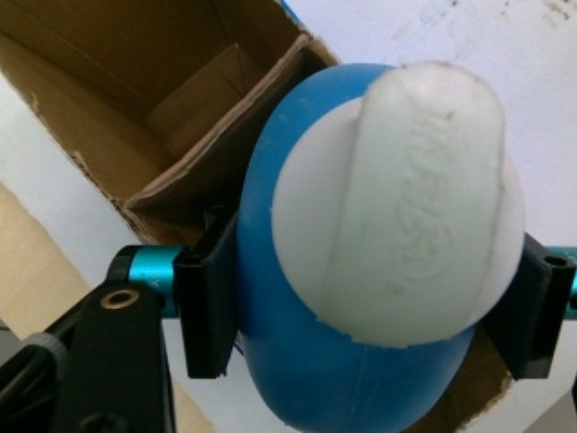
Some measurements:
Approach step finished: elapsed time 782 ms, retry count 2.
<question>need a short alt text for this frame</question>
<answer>Gripper on a capped bottle beside an open box</answer>
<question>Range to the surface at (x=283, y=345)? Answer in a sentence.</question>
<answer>The camera's distance to the surface at (x=283, y=345) comes out to 3.3 inches.</answer>
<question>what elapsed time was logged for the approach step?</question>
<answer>The approach step's elapsed time was 782 ms.</answer>
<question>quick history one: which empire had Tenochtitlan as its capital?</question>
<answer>The Aztec Empire</answer>
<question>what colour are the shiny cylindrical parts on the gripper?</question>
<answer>They are teal.</answer>
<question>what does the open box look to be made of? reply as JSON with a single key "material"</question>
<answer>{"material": "cardboard"}</answer>
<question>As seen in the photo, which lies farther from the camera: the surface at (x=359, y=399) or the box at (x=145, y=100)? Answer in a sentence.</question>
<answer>Given the surface at (x=359, y=399) and the box at (x=145, y=100), the farther one from the lens is the box at (x=145, y=100).</answer>
